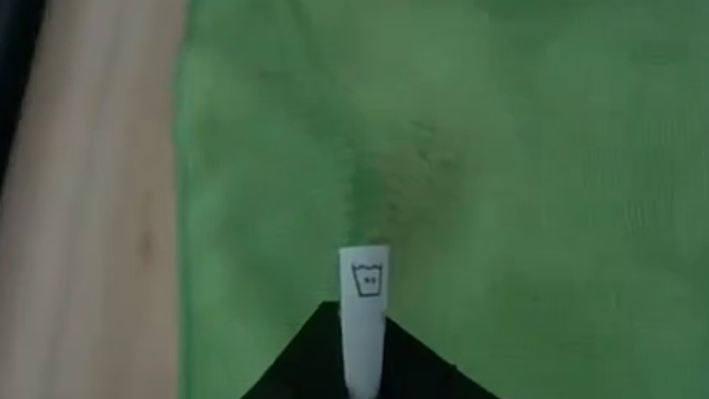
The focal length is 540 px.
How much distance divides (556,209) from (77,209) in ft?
0.573

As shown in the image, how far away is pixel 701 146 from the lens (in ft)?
0.632

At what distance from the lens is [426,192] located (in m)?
0.194

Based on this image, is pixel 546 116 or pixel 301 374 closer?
pixel 301 374

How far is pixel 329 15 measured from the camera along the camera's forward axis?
0.219 metres

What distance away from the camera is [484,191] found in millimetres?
193

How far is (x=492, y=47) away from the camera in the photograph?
210mm

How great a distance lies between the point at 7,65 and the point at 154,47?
0.061 meters

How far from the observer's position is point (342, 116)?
205 millimetres

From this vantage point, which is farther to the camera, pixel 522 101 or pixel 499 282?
pixel 522 101

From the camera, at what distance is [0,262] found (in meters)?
0.193

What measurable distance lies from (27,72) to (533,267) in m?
0.214

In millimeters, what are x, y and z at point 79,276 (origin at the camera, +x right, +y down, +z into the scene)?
(-102, 28, 190)

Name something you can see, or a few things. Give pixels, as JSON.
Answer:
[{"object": "white care label", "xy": [362, 309]}]

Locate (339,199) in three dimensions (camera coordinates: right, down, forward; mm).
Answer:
(-6, 0, 194)

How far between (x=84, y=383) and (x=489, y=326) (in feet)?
0.462

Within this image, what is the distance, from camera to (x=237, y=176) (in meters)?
0.199

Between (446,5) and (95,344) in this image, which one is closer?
(95,344)
